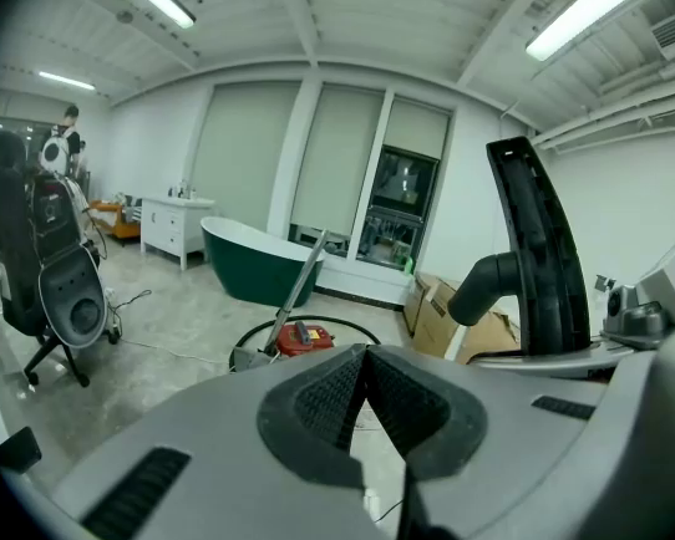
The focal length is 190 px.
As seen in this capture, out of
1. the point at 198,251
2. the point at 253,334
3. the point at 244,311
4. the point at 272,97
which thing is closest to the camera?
the point at 253,334

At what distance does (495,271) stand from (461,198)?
7.072 feet

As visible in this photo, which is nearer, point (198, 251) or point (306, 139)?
point (306, 139)

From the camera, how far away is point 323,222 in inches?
85.75

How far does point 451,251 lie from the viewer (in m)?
1.866

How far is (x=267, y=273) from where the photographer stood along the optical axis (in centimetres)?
160.9

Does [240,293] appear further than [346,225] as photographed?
No

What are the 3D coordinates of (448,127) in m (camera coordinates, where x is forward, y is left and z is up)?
(1.649, -1.308, 1.723)

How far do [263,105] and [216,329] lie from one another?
2.580 metres

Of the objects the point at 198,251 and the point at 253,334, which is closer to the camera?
the point at 253,334

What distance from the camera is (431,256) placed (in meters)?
1.918

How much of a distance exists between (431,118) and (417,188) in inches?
35.90

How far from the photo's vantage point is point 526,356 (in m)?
0.080

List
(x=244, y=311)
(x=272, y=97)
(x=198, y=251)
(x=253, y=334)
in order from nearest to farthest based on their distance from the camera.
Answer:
(x=253, y=334) → (x=244, y=311) → (x=272, y=97) → (x=198, y=251)

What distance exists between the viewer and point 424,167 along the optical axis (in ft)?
6.282

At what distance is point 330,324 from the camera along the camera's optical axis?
1.694 meters

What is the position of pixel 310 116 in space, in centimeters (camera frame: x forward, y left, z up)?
(180.4, 36.8, 178.3)

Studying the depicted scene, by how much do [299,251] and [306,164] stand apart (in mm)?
1041

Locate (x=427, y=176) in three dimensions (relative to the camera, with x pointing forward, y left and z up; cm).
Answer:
(193.7, -107.6, 113.8)

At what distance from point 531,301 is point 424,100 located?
8.716 ft

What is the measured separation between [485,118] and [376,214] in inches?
72.10

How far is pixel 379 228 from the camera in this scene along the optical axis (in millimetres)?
2222

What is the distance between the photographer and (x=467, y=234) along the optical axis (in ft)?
5.864
